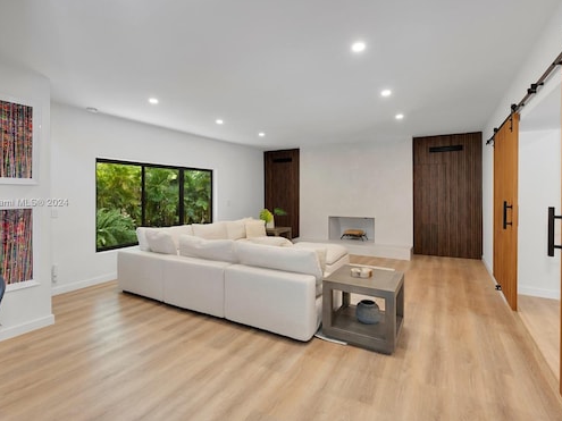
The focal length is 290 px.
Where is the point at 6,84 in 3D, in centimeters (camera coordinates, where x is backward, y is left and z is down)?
(-286, 265, -122)

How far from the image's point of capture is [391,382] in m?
2.07

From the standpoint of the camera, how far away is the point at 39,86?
3.07 m

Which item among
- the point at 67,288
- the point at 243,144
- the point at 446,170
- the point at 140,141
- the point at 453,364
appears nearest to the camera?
the point at 453,364

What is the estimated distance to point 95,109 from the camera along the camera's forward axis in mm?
4231

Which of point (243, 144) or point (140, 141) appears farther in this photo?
point (243, 144)

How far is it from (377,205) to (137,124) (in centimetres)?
516

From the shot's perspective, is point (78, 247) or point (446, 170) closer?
point (78, 247)

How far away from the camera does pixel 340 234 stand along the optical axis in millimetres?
7644

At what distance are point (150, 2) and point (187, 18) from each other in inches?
9.8

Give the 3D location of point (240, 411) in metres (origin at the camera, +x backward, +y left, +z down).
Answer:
(-1.83, 0.25, 1.22)

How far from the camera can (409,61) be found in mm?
2687

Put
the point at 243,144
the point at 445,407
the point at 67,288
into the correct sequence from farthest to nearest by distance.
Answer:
the point at 243,144, the point at 67,288, the point at 445,407

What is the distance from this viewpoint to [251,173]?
7898mm

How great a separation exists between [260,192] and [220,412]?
669 centimetres

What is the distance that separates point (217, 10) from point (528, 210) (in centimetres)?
395

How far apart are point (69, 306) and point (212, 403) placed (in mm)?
2680

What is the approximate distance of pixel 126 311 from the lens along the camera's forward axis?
3.43 m

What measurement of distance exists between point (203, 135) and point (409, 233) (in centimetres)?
488

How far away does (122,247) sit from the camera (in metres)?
4.97

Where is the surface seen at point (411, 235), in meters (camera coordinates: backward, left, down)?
(-6.37, -2.85, 0.54)

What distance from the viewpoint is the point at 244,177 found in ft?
25.1

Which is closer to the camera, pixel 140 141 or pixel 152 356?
pixel 152 356
